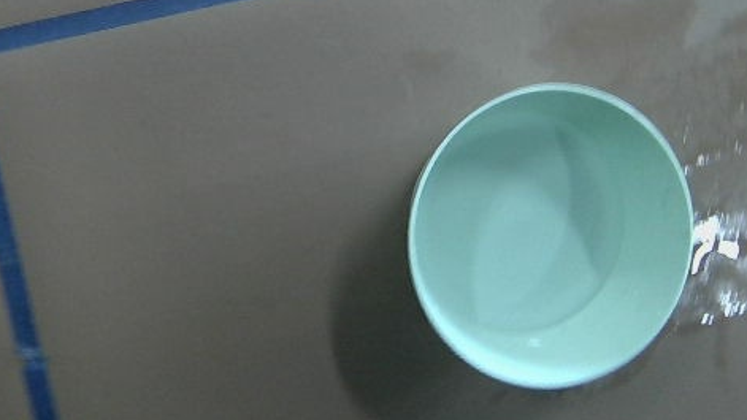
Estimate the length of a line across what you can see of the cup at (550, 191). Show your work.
Actual size ≈ 12.6 cm
Edge pixels: (550, 84), (550, 387)
Size in the image = 387 − 84 = 303 px
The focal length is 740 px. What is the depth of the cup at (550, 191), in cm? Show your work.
Depth = focal length × actual size / size in the image = 740 × 12.6 / 303 = 30.8 cm
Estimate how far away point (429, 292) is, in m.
0.326
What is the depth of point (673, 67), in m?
0.348
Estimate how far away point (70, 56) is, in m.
0.315
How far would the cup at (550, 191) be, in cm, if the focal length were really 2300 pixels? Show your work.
Depth = focal length × actual size / size in the image = 2300 × 12.6 / 303 = 95.6 cm
